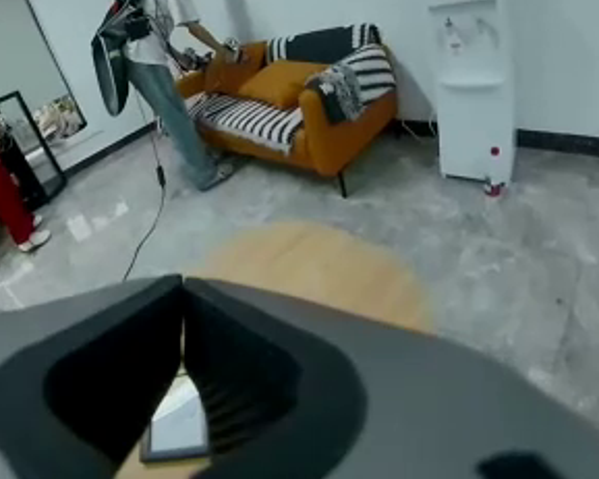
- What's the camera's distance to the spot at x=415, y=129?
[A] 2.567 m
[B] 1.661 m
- [B] 1.661 m
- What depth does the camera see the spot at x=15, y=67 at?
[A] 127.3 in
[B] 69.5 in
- [B] 69.5 in
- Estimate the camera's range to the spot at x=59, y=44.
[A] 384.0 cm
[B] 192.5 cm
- [B] 192.5 cm
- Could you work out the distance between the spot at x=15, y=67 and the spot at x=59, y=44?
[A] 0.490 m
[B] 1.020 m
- [A] 0.490 m
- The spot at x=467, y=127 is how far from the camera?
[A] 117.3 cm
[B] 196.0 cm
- [A] 117.3 cm
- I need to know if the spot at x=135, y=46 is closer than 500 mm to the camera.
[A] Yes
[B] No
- [B] No
